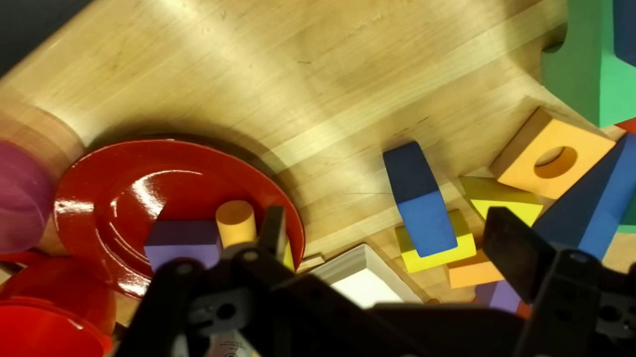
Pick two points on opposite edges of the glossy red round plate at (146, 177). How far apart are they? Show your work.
Physical size ~ 23.6 cm
Edges: (59, 233), (281, 190)
Size in the image = sqrt((281 - 59)**2 + (233 - 190)**2) = 226 px
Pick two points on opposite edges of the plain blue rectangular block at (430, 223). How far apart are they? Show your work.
Physical size ~ 3.5 cm
Edges: (408, 231), (448, 218)
Size in the image = sqrt((448 - 408)**2 + (231 - 218)**2) = 42 px
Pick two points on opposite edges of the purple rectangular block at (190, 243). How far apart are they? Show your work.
Physical size ~ 7.6 cm
Edges: (144, 246), (220, 242)
Size in the image = sqrt((220 - 144)**2 + (246 - 242)**2) = 76 px
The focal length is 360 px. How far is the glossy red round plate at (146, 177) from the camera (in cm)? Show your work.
Distance = focal length * physical size / size in the image = 360 * 23.6 / 226 = 37.6 cm
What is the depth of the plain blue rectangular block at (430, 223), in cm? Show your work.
Distance = focal length * physical size / size in the image = 360 * 3.5 / 42 = 30.0 cm
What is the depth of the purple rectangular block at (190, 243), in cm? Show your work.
Distance = focal length * physical size / size in the image = 360 * 7.6 / 76 = 36.0 cm
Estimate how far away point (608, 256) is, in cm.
46.1
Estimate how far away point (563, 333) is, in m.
0.076
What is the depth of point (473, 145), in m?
0.351
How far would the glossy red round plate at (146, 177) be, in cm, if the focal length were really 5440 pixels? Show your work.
Distance = focal length * physical size / size in the image = 5440 * 23.6 / 226 = 568.1 cm
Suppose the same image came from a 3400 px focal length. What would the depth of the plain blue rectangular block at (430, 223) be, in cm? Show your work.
Distance = focal length * physical size / size in the image = 3400 * 3.5 / 42 = 283.3 cm
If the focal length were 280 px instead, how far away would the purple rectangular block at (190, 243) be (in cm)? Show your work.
Distance = focal length * physical size / size in the image = 280 * 7.6 / 76 = 28.0 cm
